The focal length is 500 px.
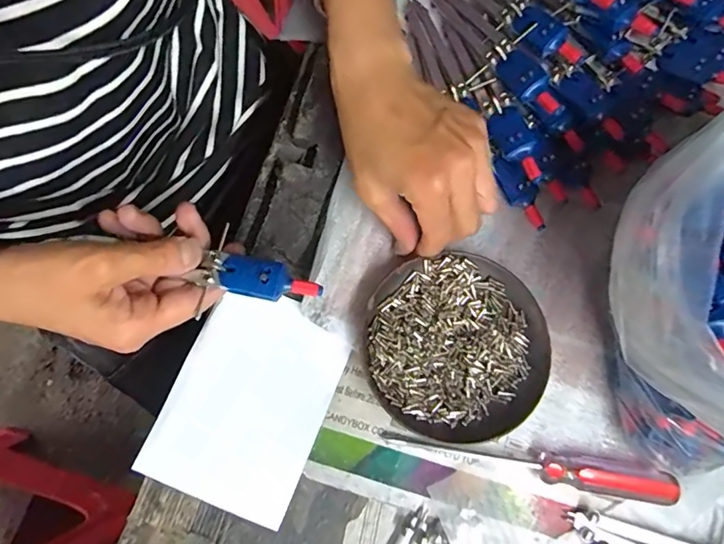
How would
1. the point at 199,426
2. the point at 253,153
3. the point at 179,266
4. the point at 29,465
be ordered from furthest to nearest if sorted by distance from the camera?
1. the point at 29,465
2. the point at 253,153
3. the point at 199,426
4. the point at 179,266

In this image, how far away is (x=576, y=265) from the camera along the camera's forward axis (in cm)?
35.1

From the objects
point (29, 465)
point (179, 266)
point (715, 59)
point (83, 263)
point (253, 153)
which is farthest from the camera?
point (29, 465)

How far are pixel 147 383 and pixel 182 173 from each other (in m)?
0.201

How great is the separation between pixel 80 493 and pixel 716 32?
90.0 cm

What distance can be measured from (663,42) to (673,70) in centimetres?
2.2

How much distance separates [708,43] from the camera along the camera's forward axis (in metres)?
0.363

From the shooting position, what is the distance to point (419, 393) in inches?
12.02

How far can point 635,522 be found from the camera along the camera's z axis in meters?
0.306

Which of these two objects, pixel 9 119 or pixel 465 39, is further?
pixel 465 39

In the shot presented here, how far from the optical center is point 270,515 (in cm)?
29.8

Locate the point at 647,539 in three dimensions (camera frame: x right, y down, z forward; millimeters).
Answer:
(174, 163, 303)

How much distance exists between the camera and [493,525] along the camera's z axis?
29.9cm

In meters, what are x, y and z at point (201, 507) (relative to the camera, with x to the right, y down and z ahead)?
(-0.095, 0.140, 0.294)

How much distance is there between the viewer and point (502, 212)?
355 millimetres

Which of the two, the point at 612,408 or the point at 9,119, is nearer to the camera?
the point at 9,119

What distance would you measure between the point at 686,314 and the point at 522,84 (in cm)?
18.4

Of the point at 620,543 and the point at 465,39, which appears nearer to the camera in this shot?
the point at 620,543

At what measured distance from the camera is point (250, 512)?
0.297 meters

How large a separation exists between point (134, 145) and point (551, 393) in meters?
0.313

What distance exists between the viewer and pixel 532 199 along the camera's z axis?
351 millimetres

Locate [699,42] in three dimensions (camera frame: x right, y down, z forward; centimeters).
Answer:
(24.6, -16.7, 36.2)

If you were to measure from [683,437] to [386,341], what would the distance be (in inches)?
6.86
